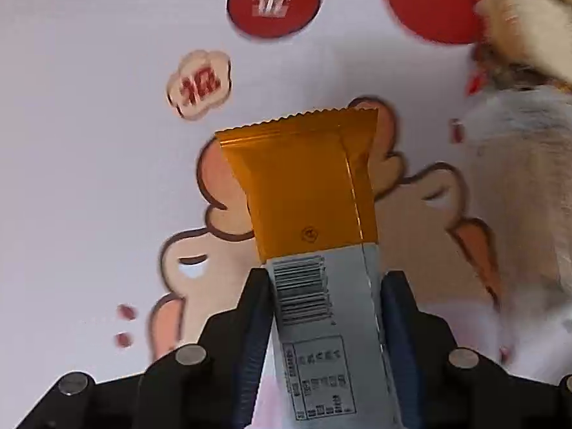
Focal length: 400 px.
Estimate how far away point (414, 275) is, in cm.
16.9
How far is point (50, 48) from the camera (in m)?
0.196
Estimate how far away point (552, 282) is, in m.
0.142
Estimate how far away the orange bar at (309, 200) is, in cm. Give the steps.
True size ≈ 4.0 cm
Opposite edges: (294, 115), (318, 250)
Size in pixels = sqrt((318 - 294)^2 + (250 - 115)^2) = 137 px
Distance = focal length * true size / size in pixels = 400 * 4.0 / 137 = 11.7 cm
